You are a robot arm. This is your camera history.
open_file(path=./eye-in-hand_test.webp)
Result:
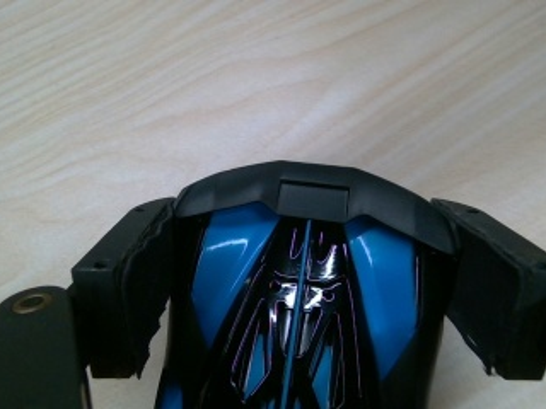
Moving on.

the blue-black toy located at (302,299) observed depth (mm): 76
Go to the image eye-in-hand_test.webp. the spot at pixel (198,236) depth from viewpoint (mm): 82
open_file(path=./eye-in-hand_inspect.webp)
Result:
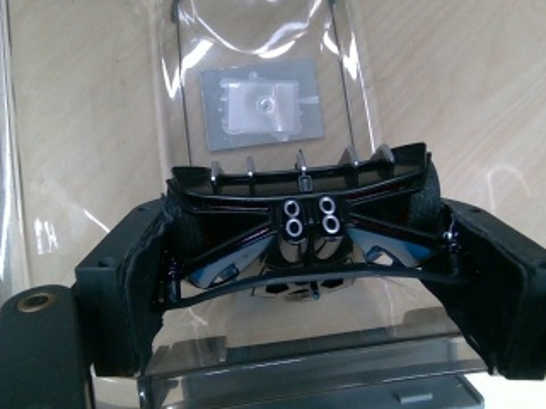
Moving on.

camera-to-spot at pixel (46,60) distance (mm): 228
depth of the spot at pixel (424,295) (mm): 222
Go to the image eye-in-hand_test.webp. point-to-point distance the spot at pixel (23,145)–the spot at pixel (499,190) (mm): 174
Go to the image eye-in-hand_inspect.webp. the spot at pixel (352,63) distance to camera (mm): 232
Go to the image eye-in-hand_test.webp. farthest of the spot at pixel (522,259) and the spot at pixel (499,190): spot at pixel (499,190)
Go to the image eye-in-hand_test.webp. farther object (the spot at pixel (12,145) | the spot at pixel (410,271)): spot at pixel (12,145)
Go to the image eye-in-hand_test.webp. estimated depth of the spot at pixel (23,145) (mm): 143
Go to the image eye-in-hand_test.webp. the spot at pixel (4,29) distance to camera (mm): 163
